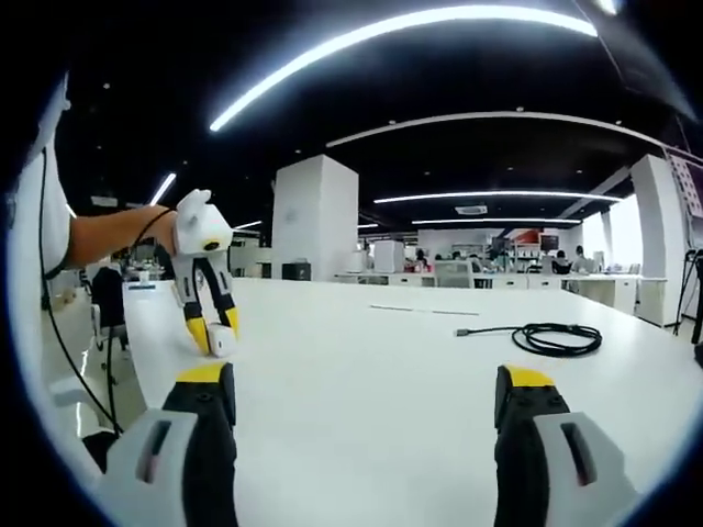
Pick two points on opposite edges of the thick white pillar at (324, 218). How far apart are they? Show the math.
True size ≈ 152.1 cm
Opposite edges: (274, 215), (357, 220)
Apparent size = √((357 − 274)² + (220 − 215)²) = 83 px
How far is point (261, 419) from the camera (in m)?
0.14
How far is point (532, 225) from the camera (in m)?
5.02
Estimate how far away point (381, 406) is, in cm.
17.6
